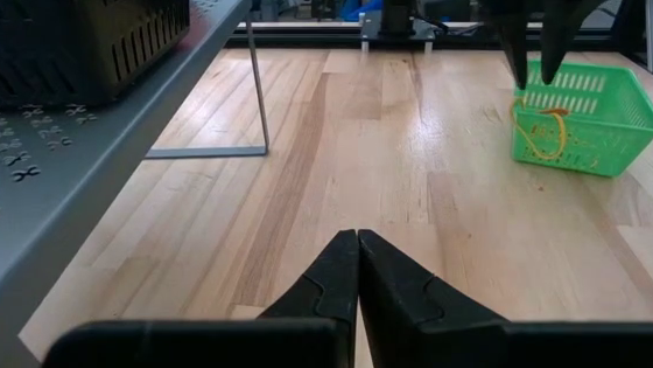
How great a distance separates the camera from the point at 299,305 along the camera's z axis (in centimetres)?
6.4

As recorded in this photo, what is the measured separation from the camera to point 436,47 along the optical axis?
2.145 feet

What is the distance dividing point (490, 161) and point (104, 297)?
1.149 ft

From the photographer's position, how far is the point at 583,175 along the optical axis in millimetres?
348

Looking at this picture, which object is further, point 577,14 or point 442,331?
point 577,14

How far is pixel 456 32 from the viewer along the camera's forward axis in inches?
25.64

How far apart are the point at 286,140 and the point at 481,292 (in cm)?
25.6

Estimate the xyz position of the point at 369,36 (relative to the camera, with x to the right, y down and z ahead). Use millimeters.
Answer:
(73, -252, 645)

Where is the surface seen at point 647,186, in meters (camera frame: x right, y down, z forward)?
(0.284, 0.002, 0.332)

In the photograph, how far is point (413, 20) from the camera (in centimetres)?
64.6

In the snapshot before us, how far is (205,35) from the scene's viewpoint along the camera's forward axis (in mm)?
236

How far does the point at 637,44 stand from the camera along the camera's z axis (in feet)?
1.934

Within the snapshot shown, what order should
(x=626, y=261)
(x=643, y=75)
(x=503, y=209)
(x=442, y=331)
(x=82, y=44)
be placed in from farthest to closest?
1. (x=643, y=75)
2. (x=503, y=209)
3. (x=626, y=261)
4. (x=82, y=44)
5. (x=442, y=331)

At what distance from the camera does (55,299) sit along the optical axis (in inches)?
10.27

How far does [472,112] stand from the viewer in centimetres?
45.9

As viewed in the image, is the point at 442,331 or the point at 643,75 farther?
the point at 643,75

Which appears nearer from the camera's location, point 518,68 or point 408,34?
point 518,68

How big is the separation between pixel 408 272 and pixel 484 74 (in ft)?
1.818

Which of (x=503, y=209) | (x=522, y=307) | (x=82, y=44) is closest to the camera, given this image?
(x=82, y=44)

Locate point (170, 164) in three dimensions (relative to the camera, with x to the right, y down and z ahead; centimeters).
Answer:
(-16.3, -2.1, 39.3)

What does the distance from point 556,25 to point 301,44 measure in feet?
1.550

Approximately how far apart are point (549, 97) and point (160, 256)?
44.4cm

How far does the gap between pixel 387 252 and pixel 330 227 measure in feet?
0.721
